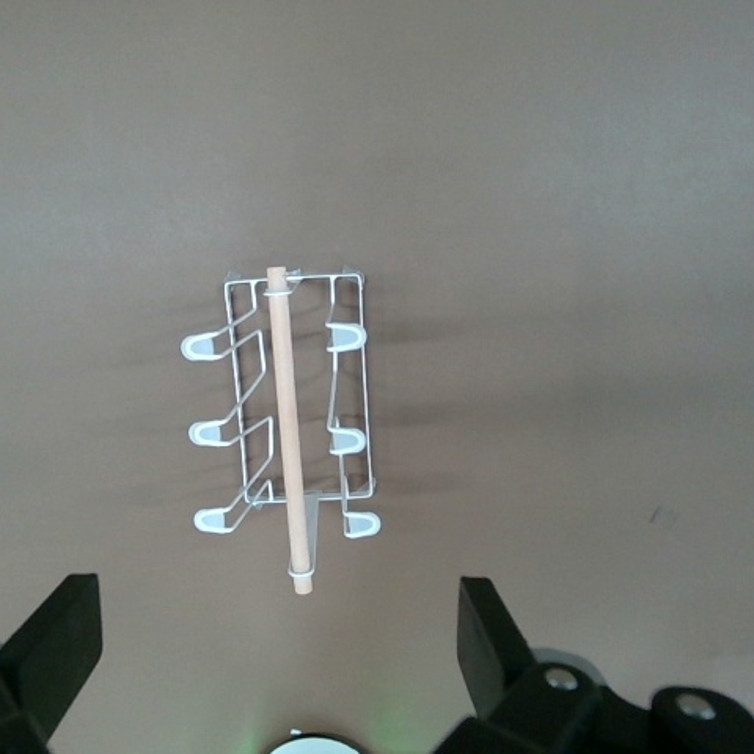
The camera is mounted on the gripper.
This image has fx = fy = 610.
Query: How far away is the wooden dowel from the hand's fingertips?
1) 5 inches
2) 3 inches
3) 24 inches
4) 11 inches
Result: 4)
